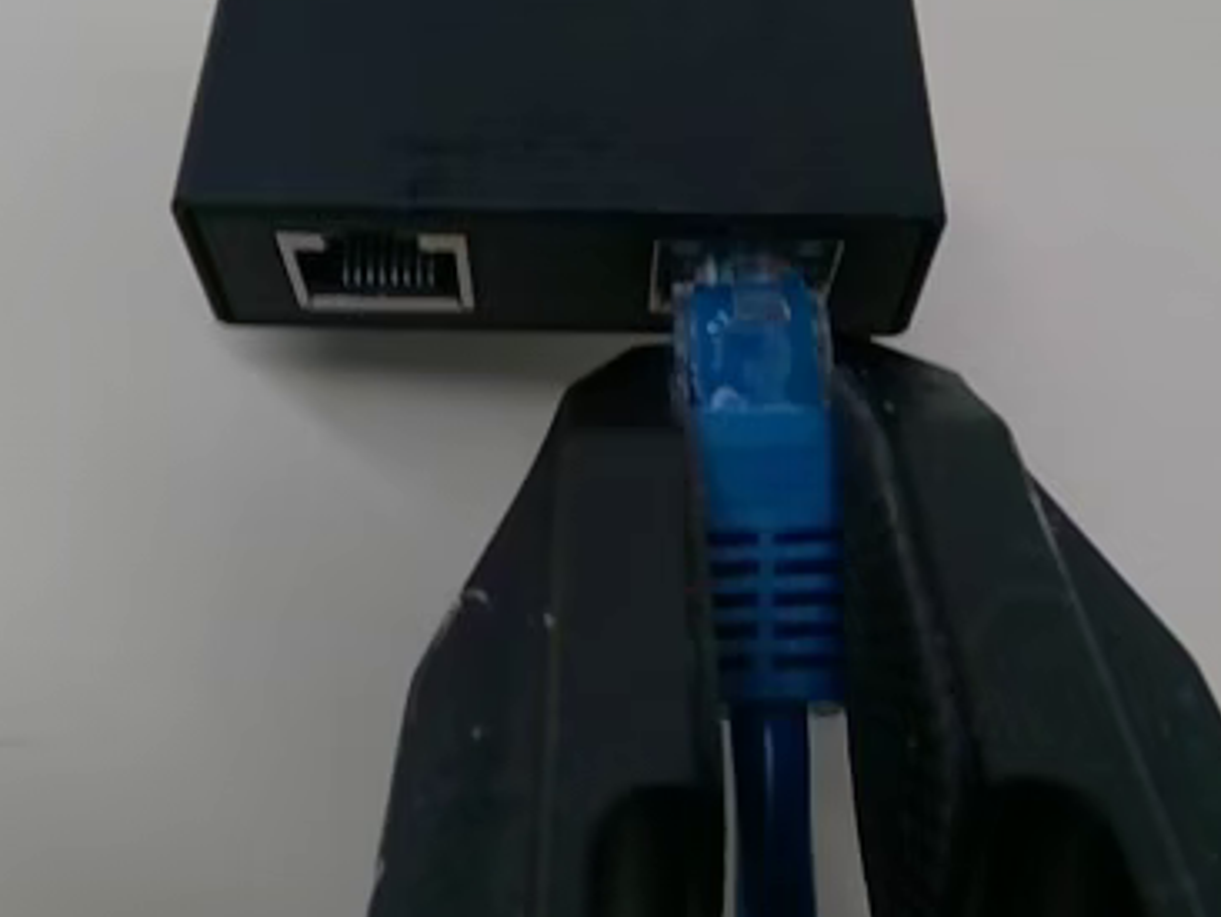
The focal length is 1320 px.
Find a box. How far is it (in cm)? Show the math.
Pixel: (568, 18)
Edge pixels: (204, 58), (921, 71)
Size in the image = √((921 − 204)² + (71 − 58)²) = 717 px
True size ≈ 5.2 cm
Distance from the camera = focal length × true size / size in the image = 1320 × 5.2 / 717 = 9.6 cm
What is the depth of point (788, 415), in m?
0.082
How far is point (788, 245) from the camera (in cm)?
8.9
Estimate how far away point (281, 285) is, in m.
0.095
